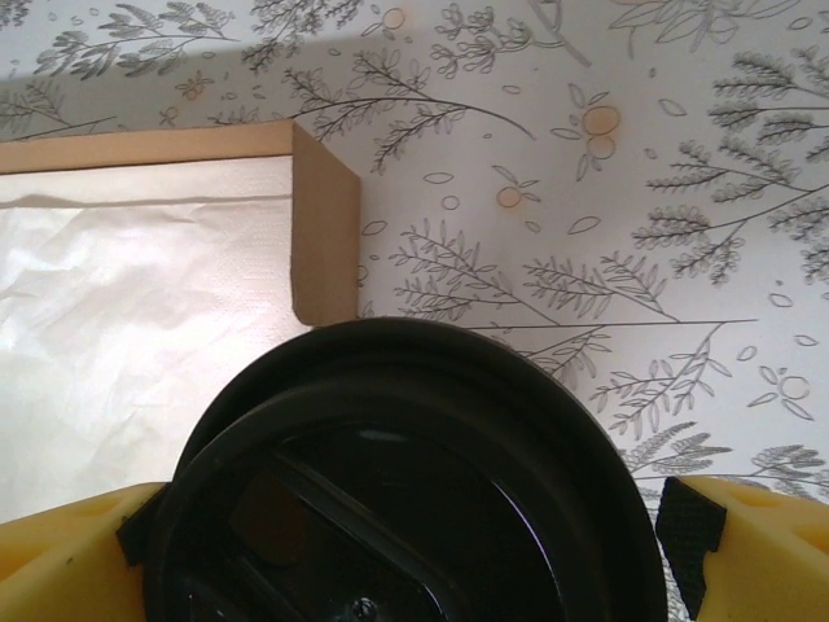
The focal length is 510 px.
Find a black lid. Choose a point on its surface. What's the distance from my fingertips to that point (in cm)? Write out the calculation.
Where the fingertips would meet: at (424, 503), depth ≈ 9.3 cm
Black lid: at (390, 472), depth ≈ 7.4 cm
Ahead = object depth - fingertip depth = 7.4 - 9.3 = -1.9 cm
Right of the fingertips ≈ -0.5 cm
Down from the fingertips ≈ -1.2 cm
Straight-line distance = sqrt(ahead^2 + right^2 + down^2) = sqrt((-1.9)^2 + (-0.5)^2 + (-1.2)^2) = 2.3 cm
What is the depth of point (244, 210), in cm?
17.4
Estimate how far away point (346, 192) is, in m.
0.191
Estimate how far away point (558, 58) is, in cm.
19.0
